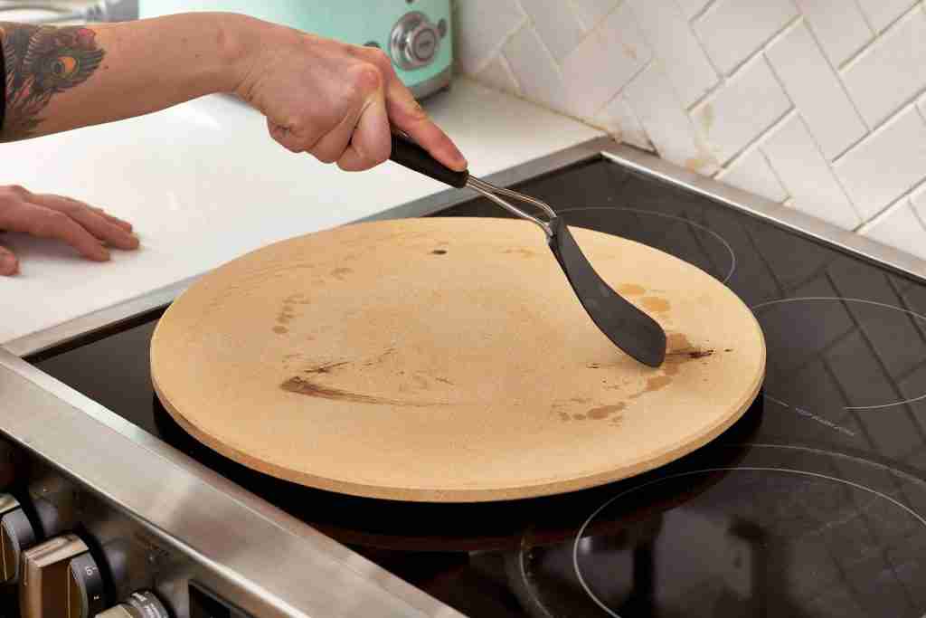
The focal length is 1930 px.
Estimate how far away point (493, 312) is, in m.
1.254
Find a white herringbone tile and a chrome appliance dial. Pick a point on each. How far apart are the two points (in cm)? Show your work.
White herringbone tile: pixel (816, 90), depth ≈ 140.2 cm
Chrome appliance dial: pixel (415, 41), depth ≈ 158.7 cm
Difference across the image ≈ 30.2 cm
Depth difference = 158.7 − 140.2 = 18.5 cm
Distance = √(difference across the image² + depth difference²) = √(30.2² + 18.5²) = 35.4 cm
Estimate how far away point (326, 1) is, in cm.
153.7
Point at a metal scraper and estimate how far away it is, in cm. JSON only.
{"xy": [566, 253], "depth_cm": 120.3}
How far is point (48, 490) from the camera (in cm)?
113.5
